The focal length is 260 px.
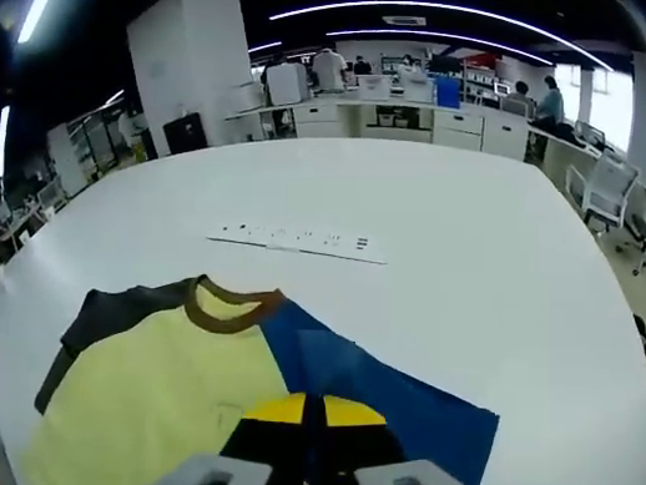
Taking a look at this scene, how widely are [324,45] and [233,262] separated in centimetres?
596.9

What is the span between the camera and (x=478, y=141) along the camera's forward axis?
168.2cm

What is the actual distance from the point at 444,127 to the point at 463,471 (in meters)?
2.12

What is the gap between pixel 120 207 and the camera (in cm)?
65.4

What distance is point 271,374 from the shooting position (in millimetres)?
202

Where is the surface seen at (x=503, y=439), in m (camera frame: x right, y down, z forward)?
(0.153, 0.153, 0.130)

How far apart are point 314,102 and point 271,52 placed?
169.73 inches

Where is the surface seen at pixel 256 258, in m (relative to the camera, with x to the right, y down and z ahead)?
(-0.092, 0.022, 0.354)

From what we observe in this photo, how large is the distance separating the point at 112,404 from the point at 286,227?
0.35 meters

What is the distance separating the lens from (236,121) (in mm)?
2696

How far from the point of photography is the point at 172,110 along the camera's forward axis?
7.810 ft

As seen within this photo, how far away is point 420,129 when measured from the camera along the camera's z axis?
4.05m

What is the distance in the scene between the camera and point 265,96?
231.5 centimetres

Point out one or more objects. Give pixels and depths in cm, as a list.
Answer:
- blue sleeve (382, 388): 17.2 cm

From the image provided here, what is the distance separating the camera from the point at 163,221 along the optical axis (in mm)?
499

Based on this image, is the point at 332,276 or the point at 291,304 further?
the point at 332,276

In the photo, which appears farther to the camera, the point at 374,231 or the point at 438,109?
the point at 438,109

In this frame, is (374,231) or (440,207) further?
(440,207)
